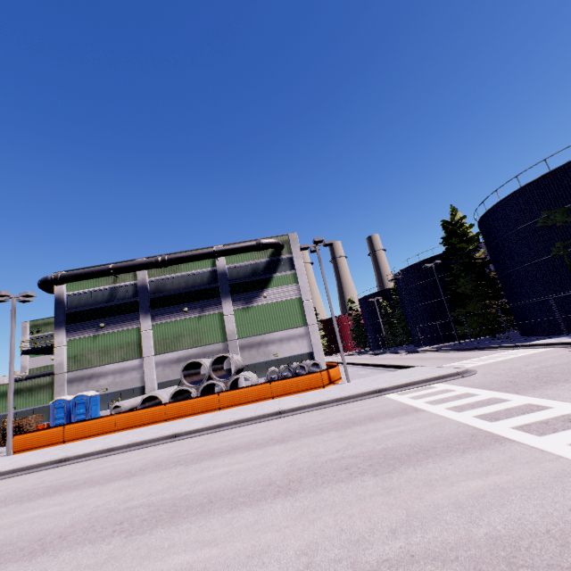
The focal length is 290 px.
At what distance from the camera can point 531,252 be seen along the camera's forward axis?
23.8 meters

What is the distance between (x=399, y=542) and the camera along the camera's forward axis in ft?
12.8

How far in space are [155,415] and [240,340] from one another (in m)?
11.3

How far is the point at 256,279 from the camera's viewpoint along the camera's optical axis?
97.0 ft

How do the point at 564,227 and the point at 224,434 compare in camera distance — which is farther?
the point at 564,227

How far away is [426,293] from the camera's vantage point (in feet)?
137

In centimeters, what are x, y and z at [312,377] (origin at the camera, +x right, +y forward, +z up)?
(176, 1844, -596)

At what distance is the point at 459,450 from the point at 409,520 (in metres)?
2.83

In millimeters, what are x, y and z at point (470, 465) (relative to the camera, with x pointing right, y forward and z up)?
(3612, 5570, -3508)

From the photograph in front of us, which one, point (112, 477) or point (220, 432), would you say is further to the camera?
point (220, 432)

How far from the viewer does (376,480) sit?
5.73 m

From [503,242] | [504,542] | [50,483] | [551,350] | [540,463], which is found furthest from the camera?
[503,242]

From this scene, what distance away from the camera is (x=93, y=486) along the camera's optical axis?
8.92 meters

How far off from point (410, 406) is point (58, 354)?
30.7 meters

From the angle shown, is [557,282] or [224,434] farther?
[557,282]

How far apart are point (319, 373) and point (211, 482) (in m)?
12.0

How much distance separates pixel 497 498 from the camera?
441cm

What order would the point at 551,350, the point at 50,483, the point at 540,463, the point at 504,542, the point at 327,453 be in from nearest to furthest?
the point at 504,542
the point at 540,463
the point at 327,453
the point at 50,483
the point at 551,350

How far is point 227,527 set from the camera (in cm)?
511

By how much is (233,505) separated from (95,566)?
2.38 m

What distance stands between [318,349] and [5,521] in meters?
22.9

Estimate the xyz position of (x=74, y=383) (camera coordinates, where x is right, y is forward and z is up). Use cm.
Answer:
(-1954, 2644, -905)

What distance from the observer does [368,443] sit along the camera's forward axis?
782cm
